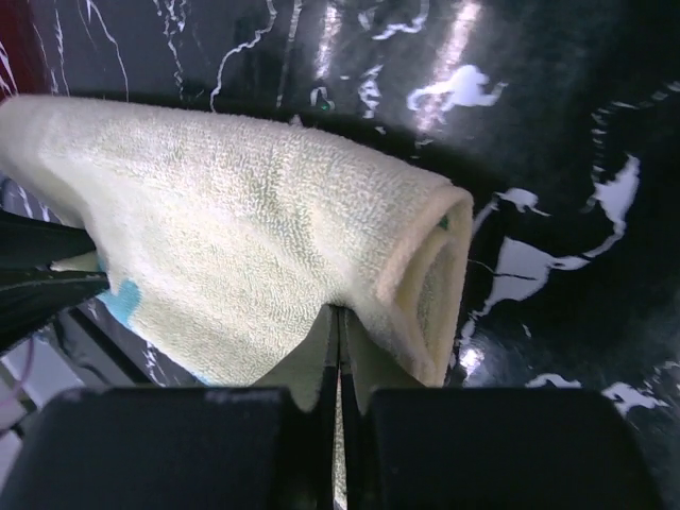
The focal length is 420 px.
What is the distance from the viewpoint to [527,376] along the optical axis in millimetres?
121

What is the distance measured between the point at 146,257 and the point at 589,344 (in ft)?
0.64

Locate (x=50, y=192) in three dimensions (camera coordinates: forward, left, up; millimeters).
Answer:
(232, 165, 38)

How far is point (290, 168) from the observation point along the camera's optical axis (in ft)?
0.40

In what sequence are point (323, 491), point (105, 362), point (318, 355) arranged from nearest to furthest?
point (323, 491), point (318, 355), point (105, 362)

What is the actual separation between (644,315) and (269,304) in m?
0.12

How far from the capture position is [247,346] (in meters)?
0.19

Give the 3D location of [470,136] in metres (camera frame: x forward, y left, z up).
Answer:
(0.102, -0.031, 0.030)

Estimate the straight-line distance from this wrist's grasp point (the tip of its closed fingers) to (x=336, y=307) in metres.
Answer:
0.01

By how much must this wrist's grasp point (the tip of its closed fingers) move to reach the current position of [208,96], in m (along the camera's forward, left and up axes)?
(0.002, 0.048, 0.079)

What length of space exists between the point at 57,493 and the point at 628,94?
4.09 inches

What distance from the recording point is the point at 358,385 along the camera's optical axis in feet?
0.26

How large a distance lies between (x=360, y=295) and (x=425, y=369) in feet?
0.09

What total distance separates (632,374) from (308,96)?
11.6 cm

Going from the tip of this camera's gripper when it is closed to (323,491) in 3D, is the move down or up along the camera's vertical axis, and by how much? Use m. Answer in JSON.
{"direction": "down", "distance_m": 0.019}

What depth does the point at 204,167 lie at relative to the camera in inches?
5.48

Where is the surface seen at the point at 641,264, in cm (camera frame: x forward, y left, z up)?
(9.1, -6.6, -0.1)

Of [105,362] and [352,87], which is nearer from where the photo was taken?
[352,87]

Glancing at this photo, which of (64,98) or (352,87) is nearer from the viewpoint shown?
(352,87)

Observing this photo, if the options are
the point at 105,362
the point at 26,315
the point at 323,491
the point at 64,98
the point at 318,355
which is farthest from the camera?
the point at 105,362

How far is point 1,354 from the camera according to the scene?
23.2 cm

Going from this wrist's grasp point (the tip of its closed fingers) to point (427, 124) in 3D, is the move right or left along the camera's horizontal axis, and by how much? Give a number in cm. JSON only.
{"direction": "right", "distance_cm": 2.3}

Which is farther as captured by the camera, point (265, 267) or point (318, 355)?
point (265, 267)

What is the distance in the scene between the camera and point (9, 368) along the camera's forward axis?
604 millimetres

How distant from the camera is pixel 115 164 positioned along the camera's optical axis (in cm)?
16.9

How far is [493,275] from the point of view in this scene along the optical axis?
114mm
